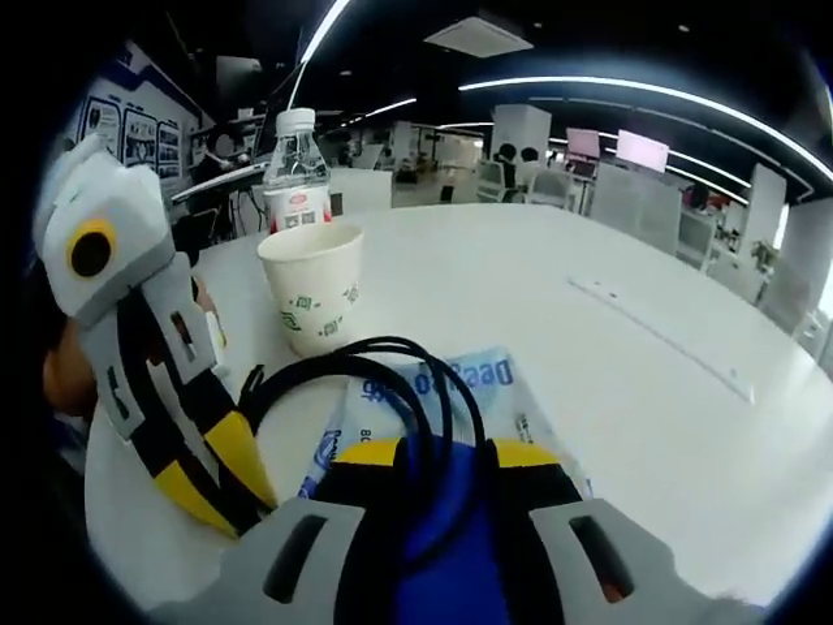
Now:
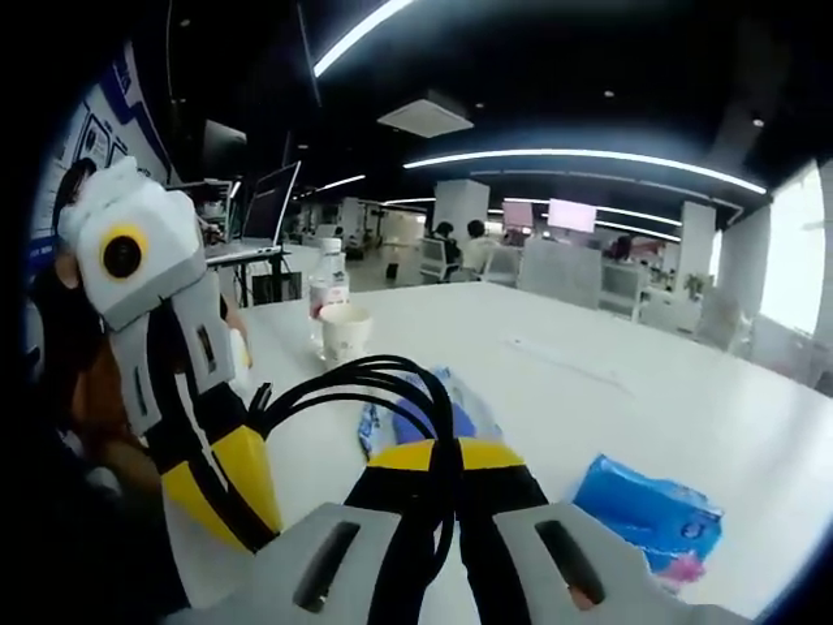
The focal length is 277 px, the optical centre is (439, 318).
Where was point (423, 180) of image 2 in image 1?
[480, 103]
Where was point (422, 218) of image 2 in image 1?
[479, 142]
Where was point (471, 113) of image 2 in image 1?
[529, 33]
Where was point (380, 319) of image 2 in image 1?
[412, 243]
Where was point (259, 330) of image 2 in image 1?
[243, 265]
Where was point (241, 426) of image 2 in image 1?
on the gripper
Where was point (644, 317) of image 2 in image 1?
[711, 276]
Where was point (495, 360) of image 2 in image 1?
[585, 324]
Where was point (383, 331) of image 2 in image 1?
[411, 261]
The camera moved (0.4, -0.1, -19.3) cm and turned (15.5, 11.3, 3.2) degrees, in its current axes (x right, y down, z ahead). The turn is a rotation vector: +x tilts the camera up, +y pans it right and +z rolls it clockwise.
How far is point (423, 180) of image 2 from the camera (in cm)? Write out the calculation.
Match in image 1: (480, 103)
Lens distortion: too large to triangulate
Estimated depth ≈ 509.6 cm
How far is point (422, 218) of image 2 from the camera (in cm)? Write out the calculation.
Match in image 1: (479, 142)
Lens distortion: too large to triangulate
Estimated depth ≈ 537.2 cm
